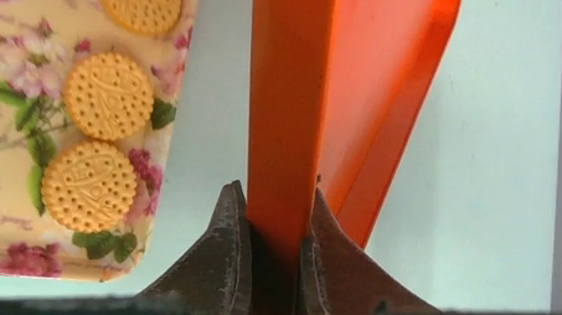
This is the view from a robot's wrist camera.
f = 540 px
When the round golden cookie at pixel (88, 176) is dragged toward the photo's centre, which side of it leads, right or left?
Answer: right
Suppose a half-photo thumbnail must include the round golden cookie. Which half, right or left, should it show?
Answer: left
